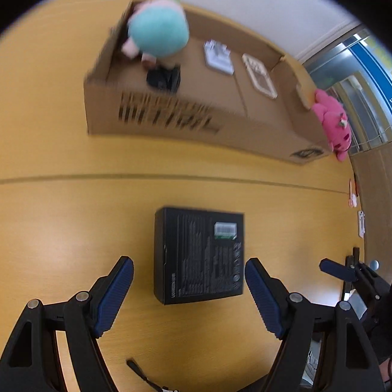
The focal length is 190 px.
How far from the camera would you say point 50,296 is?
0.430 ft

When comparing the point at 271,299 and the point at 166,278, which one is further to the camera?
the point at 166,278

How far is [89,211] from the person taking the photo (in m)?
0.178

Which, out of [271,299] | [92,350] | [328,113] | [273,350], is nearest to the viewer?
[92,350]

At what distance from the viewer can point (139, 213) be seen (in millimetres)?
203

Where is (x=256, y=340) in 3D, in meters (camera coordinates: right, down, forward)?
(0.107, 0.240, 0.228)

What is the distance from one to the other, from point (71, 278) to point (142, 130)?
0.191 meters

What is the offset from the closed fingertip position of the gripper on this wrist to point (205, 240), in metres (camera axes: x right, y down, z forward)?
(0.016, 0.003, 0.055)

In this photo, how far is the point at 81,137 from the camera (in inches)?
7.48

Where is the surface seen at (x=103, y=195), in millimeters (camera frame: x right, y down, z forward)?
(-103, -2, 190)

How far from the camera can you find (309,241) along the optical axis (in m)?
0.333

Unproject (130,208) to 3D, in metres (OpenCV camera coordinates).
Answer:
(-0.075, 0.014, 0.200)

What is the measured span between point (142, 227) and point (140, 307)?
9.4cm

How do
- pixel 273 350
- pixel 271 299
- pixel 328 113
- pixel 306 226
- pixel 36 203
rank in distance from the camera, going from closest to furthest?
pixel 271 299, pixel 36 203, pixel 273 350, pixel 306 226, pixel 328 113

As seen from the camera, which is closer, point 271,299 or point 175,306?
point 271,299

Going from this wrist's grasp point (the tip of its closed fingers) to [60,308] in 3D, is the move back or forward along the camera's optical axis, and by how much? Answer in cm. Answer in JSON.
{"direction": "back", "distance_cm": 7.3}

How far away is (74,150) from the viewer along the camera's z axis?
0.603 ft

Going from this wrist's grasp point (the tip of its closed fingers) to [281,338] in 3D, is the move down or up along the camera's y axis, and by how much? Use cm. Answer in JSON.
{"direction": "down", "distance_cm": 1.9}

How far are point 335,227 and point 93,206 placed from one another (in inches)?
22.27

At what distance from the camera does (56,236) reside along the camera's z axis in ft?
0.509

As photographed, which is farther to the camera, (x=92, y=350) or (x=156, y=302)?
(x=156, y=302)

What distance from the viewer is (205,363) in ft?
0.606

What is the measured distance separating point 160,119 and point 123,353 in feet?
0.922

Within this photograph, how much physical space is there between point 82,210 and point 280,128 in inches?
10.46

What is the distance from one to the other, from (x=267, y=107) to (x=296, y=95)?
0.378ft

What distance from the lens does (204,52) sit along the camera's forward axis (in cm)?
32.8

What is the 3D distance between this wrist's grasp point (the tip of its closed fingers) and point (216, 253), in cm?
6.4
